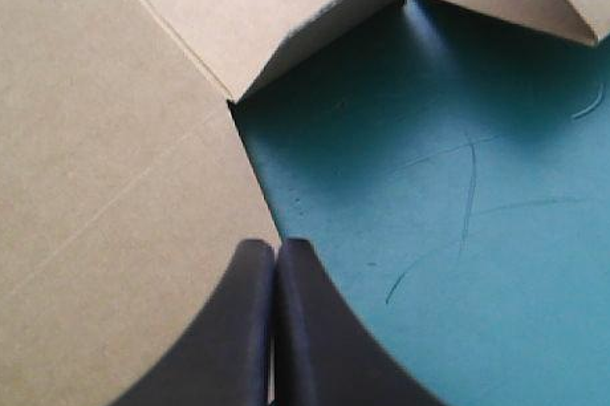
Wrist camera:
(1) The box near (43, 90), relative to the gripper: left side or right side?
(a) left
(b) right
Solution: a
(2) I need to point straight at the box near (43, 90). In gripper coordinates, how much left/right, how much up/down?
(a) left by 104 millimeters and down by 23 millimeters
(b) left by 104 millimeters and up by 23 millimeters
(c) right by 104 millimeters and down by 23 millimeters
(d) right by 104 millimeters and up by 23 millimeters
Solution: a
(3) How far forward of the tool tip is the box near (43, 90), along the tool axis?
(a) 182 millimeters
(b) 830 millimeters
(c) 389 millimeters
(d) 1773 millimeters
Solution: a
